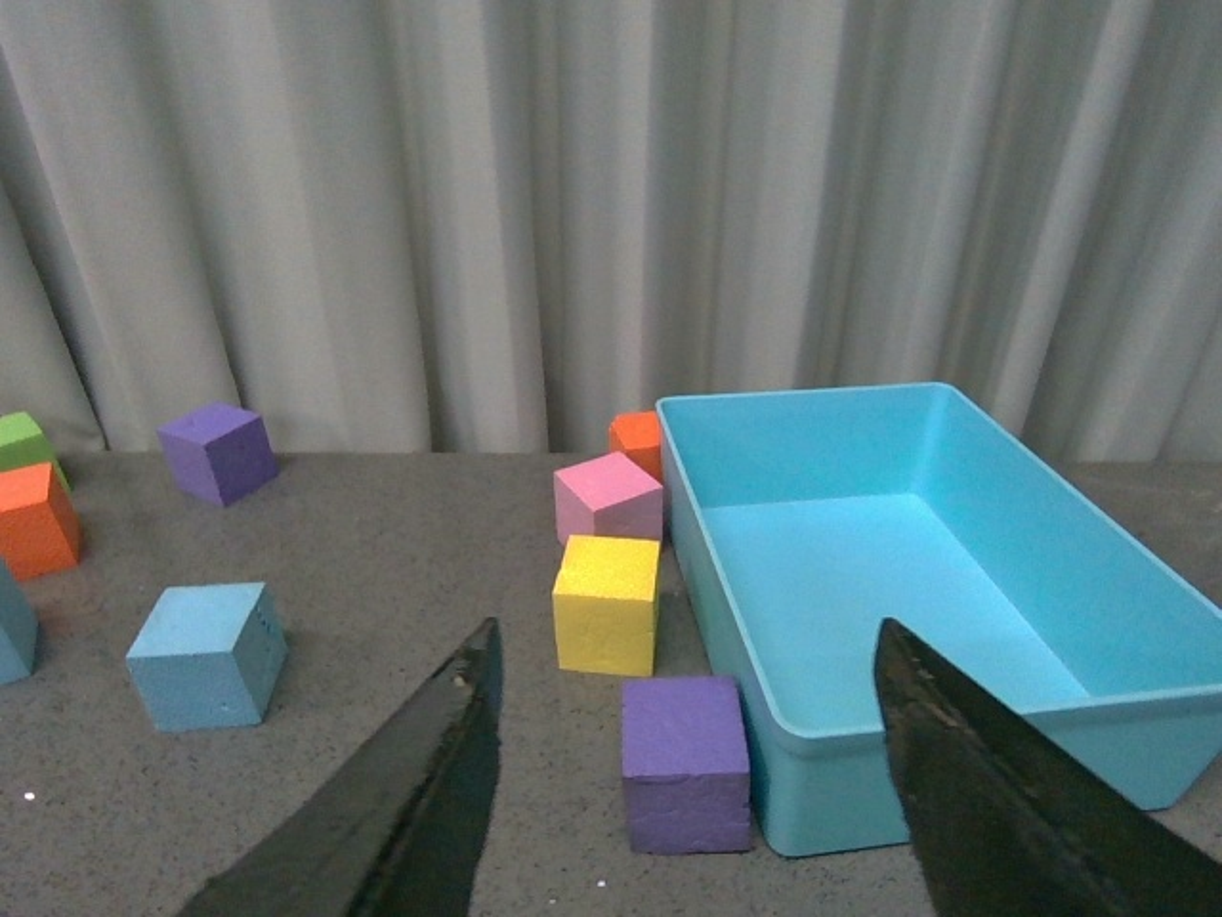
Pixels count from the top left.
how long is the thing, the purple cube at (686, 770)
3.2 in end to end.

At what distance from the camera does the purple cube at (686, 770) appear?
Looks like 13.5 in.

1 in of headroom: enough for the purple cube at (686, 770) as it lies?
no

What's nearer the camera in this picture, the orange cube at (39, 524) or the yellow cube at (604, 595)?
It's the yellow cube.

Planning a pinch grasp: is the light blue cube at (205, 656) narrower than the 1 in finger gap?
no

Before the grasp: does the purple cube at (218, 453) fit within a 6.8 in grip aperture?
yes

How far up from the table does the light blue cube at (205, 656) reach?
It stands 2.4 in high.

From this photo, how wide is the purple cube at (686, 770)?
Something like 2.2 in.

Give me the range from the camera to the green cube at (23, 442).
I'd estimate 24.6 in.

